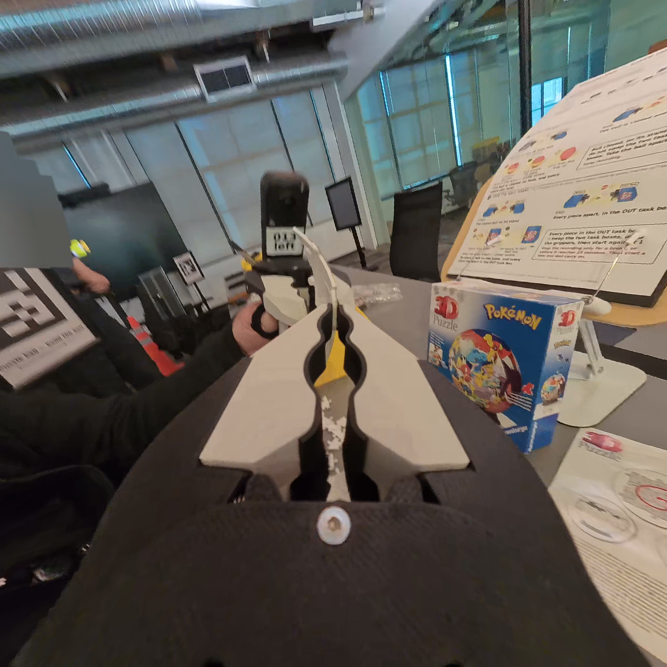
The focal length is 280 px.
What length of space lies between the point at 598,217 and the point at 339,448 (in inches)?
19.03

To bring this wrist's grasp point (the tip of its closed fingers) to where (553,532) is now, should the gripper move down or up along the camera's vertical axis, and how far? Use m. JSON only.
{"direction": "down", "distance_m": 0.052}

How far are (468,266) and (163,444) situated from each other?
1.753ft

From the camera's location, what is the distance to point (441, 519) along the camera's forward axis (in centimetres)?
5.1

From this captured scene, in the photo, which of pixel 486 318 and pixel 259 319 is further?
pixel 486 318

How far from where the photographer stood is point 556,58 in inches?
159.92

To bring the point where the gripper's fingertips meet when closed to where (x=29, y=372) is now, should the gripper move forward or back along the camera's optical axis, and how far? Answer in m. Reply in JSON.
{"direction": "forward", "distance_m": 0.446}

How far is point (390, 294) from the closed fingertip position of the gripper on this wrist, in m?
0.905

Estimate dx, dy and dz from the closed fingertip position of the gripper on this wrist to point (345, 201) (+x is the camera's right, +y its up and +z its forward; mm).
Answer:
(84, 892, 1772)

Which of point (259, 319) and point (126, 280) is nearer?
point (259, 319)

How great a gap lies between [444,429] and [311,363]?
0.152 feet

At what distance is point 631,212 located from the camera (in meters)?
0.324

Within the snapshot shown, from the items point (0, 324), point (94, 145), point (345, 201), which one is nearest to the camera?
point (0, 324)

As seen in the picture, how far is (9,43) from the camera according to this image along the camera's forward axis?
204.3 centimetres

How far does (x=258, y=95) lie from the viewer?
4.036 m

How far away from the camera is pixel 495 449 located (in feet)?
0.220

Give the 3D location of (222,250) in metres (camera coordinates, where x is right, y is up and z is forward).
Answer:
(-1.955, 1.461, 4.913)

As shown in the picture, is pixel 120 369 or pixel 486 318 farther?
pixel 120 369

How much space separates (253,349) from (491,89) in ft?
22.111

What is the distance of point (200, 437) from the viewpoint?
0.069 meters

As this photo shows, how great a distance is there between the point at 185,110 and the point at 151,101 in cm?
39.0

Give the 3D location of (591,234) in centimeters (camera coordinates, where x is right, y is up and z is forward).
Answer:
(32.5, 12.5, 35.3)

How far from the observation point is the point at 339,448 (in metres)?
0.473

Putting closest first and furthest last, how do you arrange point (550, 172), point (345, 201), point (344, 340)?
point (344, 340) < point (550, 172) < point (345, 201)

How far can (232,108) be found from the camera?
14.429 ft

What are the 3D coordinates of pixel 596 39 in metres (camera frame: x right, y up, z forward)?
(3.529, 3.943, 3.747)

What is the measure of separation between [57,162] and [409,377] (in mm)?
5765
